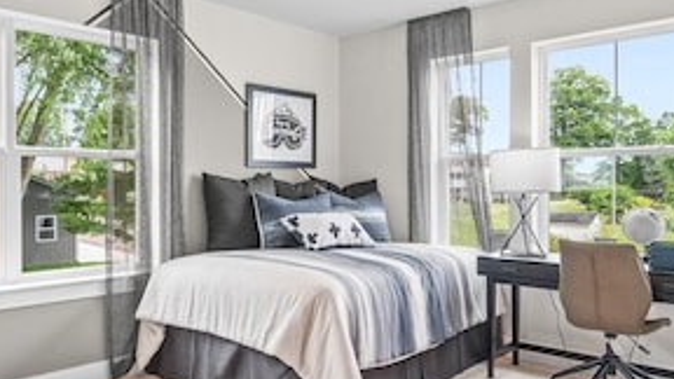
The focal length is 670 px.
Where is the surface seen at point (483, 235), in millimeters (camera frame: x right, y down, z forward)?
(993, 337, 4880)

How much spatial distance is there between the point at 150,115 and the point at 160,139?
154 mm

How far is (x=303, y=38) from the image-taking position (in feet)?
18.0

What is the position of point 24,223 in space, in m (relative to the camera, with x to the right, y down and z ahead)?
(-1.78, 0.19, 3.60)

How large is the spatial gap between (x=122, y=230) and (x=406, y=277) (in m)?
1.71

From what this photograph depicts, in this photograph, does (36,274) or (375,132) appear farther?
(375,132)

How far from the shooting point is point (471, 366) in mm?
4500

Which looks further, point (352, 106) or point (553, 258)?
point (352, 106)

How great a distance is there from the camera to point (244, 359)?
344 cm

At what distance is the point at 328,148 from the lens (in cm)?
571

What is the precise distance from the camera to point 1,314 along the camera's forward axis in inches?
131

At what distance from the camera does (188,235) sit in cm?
437

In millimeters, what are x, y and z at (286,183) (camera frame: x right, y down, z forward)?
(-398, -35, 5063)

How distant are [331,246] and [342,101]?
1.82m

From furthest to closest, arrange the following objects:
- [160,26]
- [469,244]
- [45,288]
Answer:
[469,244] → [160,26] → [45,288]

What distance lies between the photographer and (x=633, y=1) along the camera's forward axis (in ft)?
14.7

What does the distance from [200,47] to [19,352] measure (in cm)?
232

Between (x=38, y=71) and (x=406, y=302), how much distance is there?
243cm

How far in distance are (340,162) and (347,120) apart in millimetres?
353

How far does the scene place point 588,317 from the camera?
12.1 ft

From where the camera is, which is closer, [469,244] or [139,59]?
[139,59]

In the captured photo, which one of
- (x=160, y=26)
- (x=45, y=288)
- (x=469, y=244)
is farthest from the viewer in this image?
(x=469, y=244)

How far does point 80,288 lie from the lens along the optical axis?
3717mm
